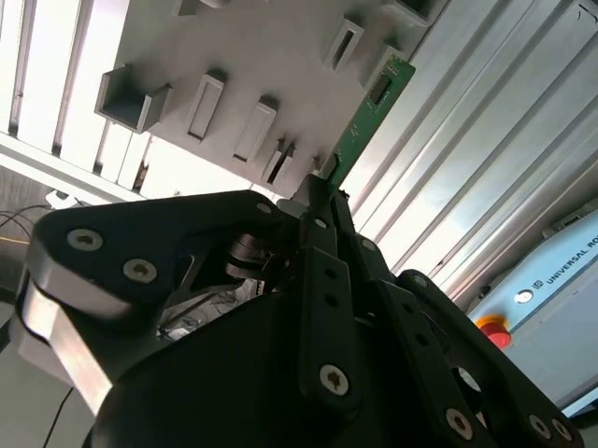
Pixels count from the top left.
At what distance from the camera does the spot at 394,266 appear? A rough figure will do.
0.40 metres.

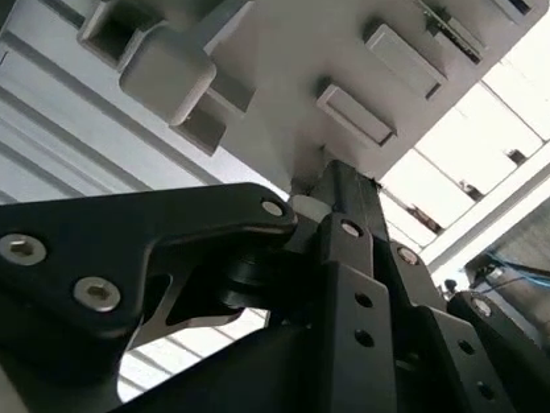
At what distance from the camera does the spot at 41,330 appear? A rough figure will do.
0.07 metres.

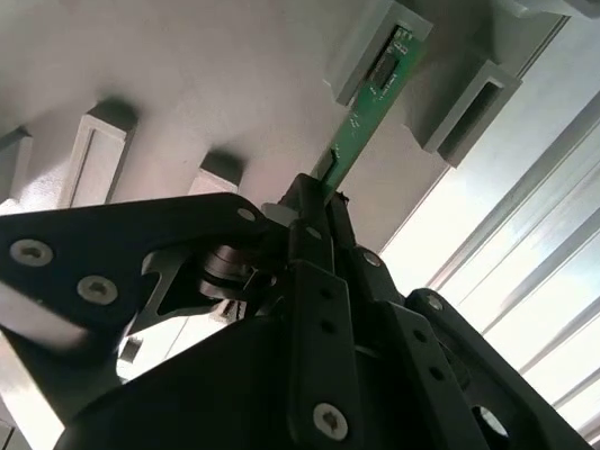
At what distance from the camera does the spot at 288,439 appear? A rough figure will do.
0.06 metres.

